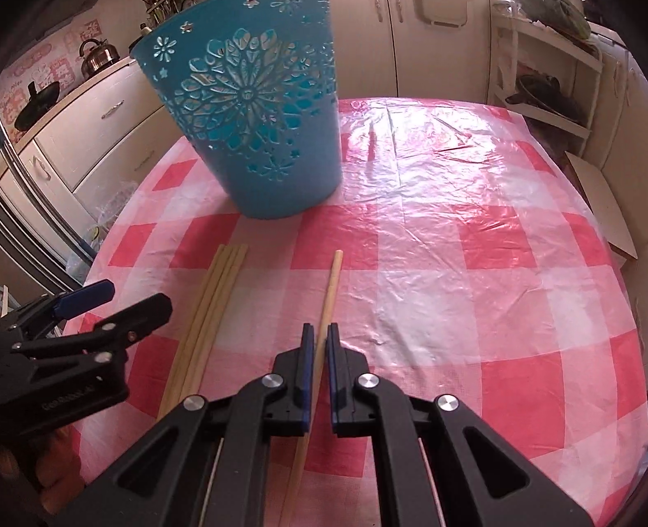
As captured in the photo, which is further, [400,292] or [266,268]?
[266,268]

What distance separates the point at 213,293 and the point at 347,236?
9.7 centimetres

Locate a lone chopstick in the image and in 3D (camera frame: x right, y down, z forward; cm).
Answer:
(330, 286), at (0.4, 1.3, 14.4)

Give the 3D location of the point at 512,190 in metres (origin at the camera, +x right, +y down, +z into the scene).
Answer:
(0.156, -0.062, 0.159)

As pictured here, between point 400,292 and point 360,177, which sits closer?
point 400,292

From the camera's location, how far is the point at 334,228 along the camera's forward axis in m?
0.169

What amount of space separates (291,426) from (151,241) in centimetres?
22.1

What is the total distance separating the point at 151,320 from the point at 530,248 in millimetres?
231

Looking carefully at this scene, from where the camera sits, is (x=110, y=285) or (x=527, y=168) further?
(x=527, y=168)

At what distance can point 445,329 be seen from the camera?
116mm

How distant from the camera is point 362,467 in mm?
85

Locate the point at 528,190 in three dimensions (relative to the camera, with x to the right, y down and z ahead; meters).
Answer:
(0.173, -0.063, 0.156)

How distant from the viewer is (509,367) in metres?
0.094

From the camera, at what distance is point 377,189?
0.185m

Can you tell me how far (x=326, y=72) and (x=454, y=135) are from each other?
0.166m

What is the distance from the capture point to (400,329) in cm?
12.1

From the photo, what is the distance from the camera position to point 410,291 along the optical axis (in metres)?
0.132

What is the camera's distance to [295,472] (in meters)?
0.088
